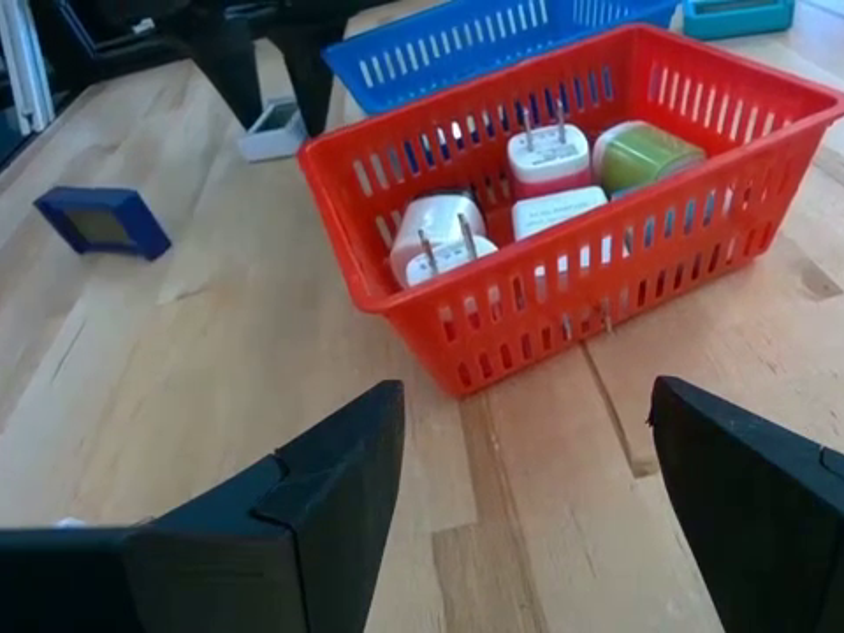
1. Left or right: which direction should I push the blue charger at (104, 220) to widen its gap from the photo's centre line? Answer in JSON.
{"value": "left"}
2. If the blue charger were slid left in the camera's view with the gripper held still, would the two get closer? Answer in JSON.
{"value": "no"}
